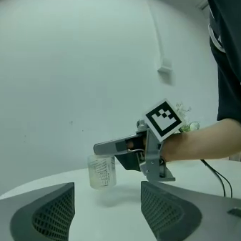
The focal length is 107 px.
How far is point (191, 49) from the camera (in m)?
0.647
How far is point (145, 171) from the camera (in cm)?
20.2
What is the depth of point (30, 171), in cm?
47.3
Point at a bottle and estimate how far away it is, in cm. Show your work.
Pixel: (101, 172)
Endpoints: (87, 172), (115, 170)
Apparent span = √((115 − 87)² + (172 − 170)²) = 28 px
True span ≈ 6.2 cm
Depth = focal length × true span ÷ apparent span = 107 × 6.2 ÷ 28 = 23.7 cm
